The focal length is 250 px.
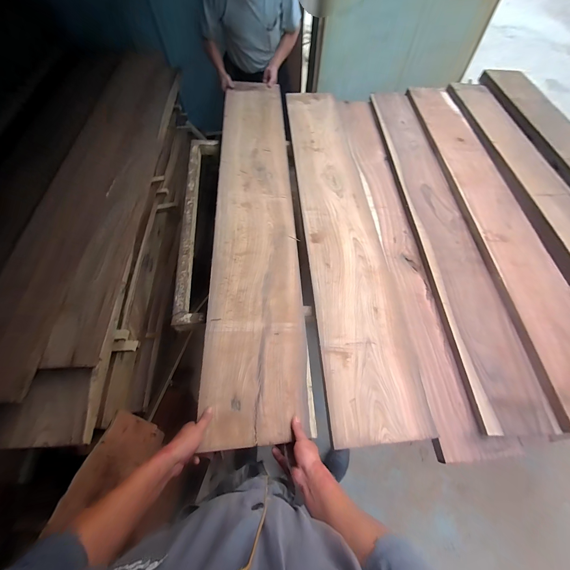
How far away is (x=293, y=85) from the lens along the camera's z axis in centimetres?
186.9

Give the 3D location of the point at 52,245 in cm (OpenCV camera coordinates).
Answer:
(-77.9, -13.2, 85.3)

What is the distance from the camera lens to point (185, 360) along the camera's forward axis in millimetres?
1270

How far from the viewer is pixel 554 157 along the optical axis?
126.7cm

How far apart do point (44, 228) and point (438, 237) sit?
144.4cm

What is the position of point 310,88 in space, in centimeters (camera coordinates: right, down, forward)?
(19.5, -148.7, 192.3)

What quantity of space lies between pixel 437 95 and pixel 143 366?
2098 millimetres

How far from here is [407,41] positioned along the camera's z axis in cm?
191.8

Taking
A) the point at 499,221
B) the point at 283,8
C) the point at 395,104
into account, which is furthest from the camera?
the point at 395,104

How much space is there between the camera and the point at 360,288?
2.999 feet

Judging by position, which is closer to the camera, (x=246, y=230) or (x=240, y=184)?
(x=246, y=230)

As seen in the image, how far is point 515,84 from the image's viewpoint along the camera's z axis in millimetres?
1636

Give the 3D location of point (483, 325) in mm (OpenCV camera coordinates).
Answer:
(658, 136, 845)

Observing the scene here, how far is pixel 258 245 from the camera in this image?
91.9 centimetres

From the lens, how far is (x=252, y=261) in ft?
2.890

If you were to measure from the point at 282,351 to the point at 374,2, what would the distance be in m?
2.314

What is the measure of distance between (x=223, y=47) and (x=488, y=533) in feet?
9.894

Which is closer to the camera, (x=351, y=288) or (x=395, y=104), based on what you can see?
(x=351, y=288)

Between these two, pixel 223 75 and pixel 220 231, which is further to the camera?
pixel 223 75

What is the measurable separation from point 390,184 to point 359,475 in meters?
1.473

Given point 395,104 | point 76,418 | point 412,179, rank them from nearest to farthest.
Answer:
1. point 76,418
2. point 412,179
3. point 395,104

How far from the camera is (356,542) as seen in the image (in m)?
0.410

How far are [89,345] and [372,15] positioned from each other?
250.8 cm
